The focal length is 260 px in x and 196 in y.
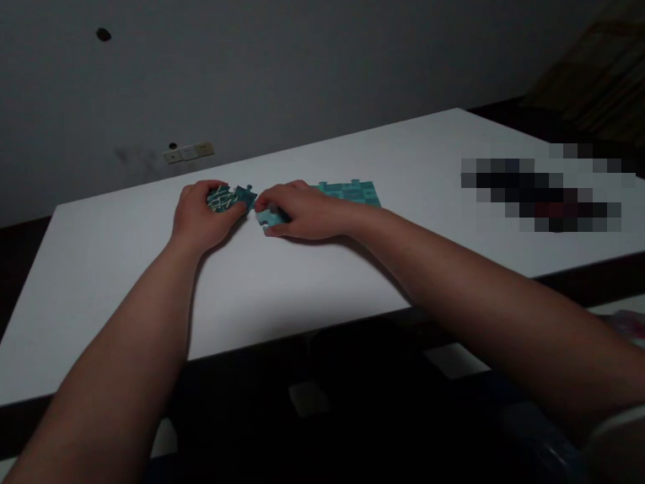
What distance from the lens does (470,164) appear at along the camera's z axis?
0.473 meters

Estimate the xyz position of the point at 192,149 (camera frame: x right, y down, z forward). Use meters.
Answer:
(-0.623, -0.597, 1.133)

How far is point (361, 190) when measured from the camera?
0.445 m

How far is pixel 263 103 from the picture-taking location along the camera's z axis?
1132mm

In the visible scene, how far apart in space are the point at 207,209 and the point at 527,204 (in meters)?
0.438

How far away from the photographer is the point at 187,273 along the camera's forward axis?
0.288m

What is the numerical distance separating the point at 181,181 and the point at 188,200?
0.206 metres

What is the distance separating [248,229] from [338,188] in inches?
6.91

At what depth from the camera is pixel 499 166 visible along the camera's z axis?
1.495 ft

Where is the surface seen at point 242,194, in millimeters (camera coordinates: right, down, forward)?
(-119, -94, 374)

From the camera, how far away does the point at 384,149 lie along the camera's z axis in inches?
19.79

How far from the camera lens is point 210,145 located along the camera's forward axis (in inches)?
45.48

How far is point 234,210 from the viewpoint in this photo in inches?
14.20

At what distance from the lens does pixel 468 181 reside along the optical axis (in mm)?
473

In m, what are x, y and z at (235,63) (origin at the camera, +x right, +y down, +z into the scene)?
(-0.347, -0.968, 0.983)
